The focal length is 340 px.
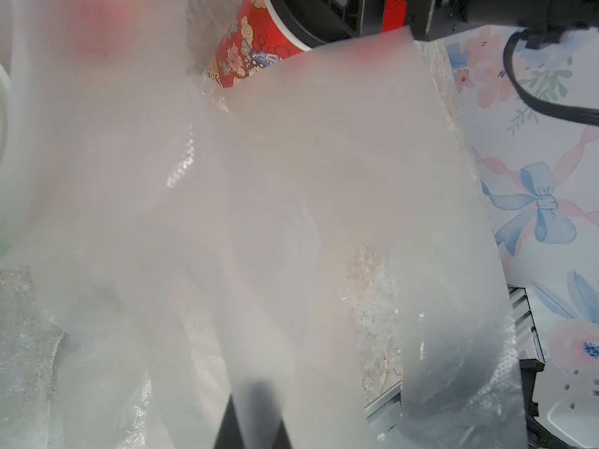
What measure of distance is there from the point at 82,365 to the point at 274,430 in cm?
26.3

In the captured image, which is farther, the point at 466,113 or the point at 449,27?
the point at 466,113

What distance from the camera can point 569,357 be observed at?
0.725 metres

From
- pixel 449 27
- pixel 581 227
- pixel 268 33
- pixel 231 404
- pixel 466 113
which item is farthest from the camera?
pixel 466 113

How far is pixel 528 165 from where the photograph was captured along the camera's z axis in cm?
69.8

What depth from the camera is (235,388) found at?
0.298 ft

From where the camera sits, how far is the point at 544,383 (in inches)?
17.11

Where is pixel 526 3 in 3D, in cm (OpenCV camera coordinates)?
(9.7, -9.0, 15.5)

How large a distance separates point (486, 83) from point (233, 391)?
31.33 inches

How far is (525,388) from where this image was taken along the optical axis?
448mm

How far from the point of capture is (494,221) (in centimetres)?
76.5

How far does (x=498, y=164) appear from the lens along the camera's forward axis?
2.407 feet

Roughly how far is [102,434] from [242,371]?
0.214 m

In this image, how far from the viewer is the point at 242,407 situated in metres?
0.083

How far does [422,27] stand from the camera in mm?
161

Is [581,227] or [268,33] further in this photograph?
[581,227]

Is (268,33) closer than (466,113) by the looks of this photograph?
Yes

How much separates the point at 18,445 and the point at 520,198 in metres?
0.820

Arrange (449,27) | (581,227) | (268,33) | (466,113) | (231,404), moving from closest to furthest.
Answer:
(231,404)
(449,27)
(268,33)
(581,227)
(466,113)

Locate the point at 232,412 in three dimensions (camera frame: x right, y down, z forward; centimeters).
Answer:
(-1.6, 4.1, 8.1)

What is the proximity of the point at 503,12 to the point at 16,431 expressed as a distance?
395 millimetres

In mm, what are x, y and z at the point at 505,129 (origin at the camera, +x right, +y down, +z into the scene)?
(396, -176, 712)

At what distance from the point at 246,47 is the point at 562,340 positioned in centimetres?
77.7
